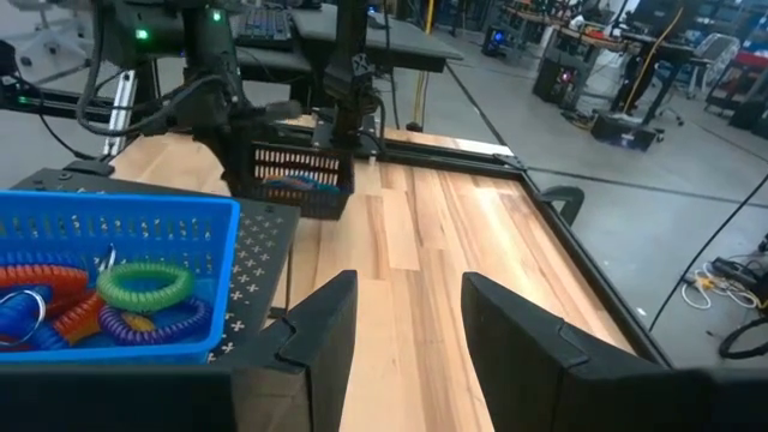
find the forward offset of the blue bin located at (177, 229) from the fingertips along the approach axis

12.6 cm

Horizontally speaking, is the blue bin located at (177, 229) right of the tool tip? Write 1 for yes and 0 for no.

0

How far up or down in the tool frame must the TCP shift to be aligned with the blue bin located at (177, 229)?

3.5 cm down

